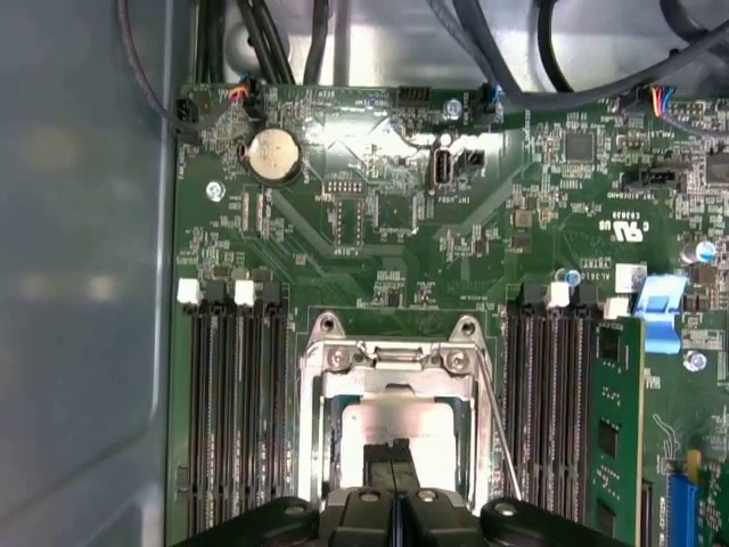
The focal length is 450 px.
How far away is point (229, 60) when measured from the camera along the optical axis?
0.650ft

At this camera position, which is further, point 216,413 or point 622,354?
point 216,413

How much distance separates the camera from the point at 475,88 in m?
0.196

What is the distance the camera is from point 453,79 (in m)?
0.196

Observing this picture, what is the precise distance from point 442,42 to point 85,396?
0.629ft

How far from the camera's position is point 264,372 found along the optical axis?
17.7 cm

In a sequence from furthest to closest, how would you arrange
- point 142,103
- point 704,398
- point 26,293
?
point 704,398, point 142,103, point 26,293

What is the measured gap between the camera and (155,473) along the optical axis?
173mm

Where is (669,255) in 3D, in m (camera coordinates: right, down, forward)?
(0.125, -0.009, 0.182)

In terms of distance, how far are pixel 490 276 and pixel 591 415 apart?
66 millimetres

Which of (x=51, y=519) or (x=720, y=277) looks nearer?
(x=51, y=519)

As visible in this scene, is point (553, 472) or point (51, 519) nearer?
point (51, 519)

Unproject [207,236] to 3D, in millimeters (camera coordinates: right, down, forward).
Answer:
(-62, -17, 181)

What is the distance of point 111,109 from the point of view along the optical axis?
0.139 metres

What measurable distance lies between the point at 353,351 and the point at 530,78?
14.0 cm

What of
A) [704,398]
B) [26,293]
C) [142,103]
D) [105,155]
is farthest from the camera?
[704,398]

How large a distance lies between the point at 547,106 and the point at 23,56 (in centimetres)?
16.5

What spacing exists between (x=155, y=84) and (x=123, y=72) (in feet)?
0.071

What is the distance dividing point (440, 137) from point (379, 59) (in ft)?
0.180

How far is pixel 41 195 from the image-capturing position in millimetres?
110

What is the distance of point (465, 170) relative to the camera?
17.8cm

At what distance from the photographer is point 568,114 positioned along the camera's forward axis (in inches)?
7.18

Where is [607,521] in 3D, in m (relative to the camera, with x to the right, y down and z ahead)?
(0.089, 0.088, 0.161)
